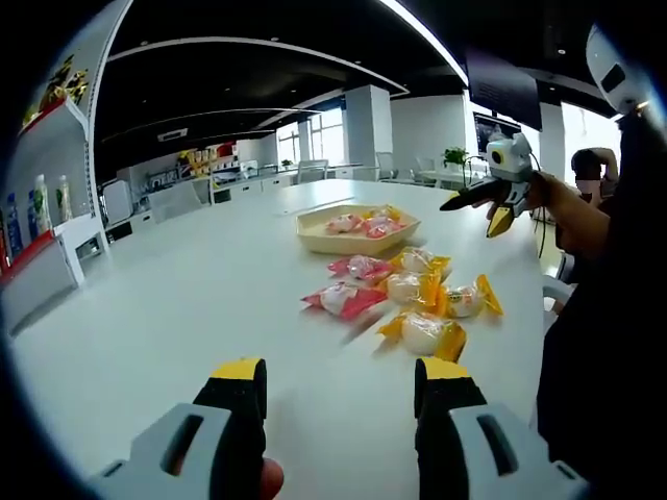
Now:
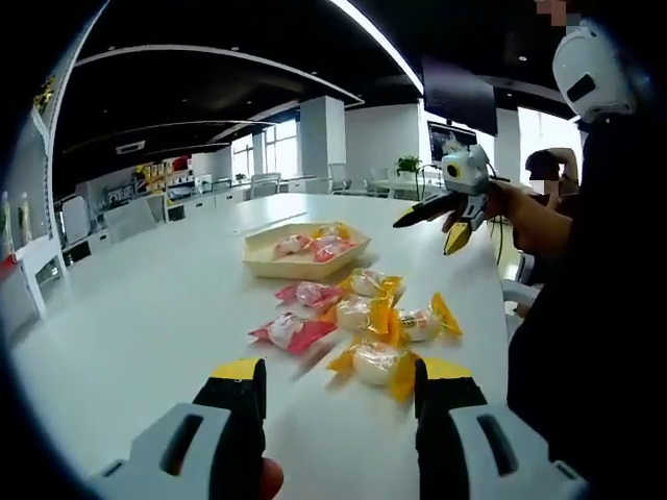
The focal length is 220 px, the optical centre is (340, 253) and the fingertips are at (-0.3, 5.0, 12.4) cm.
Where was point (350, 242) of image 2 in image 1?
[400, 223]
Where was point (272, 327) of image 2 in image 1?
[325, 293]
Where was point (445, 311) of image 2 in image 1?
[489, 291]
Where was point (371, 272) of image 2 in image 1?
[421, 251]
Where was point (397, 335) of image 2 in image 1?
[443, 308]
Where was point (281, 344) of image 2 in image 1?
[334, 309]
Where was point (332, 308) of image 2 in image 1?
[384, 281]
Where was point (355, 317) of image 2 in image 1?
[406, 288]
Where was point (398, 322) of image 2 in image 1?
[445, 296]
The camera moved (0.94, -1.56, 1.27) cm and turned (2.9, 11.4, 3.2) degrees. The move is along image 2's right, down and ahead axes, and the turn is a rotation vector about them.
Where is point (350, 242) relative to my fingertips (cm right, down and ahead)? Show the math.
Same point in image 1: (400, 223)
Lens distortion: small
Without the rotation = (400, 223) rotated by (-2.9, -11.4, -3.2) degrees = (353, 233)
Parallax in y = 233 - 242 = -9 px, too small to triangulate
Depth: about 37.9 cm
Right of the camera = (x - centre x) * depth / focal length = (350 - 340) * 37.9 / 220 = 1.7 cm
Down from the camera = (y - centre y) * depth / focal length = (242 - 253) * 37.9 / 220 = -1.9 cm
From the fingertips = (right, down, depth) - fingertips = (1.7, -1.9, 37.9) - (-0.3, 5.0, 12.4) = (2.0, -6.9, 25.5) cm
Between the fingers? no
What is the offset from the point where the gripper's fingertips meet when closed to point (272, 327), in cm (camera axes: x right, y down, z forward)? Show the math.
Same point in image 1: (325, 293)
Lens distortion: too large to triangulate
Depth: about 16.9 cm
Right of the camera: about -5.6 cm
Down from the camera: about 6.1 cm
From the fingertips = (right, down, depth) - fingertips = (-5.6, 6.1, 16.9) - (-0.3, 5.0, 12.4) = (-5.3, 1.1, 4.5) cm
Between the fingers? no
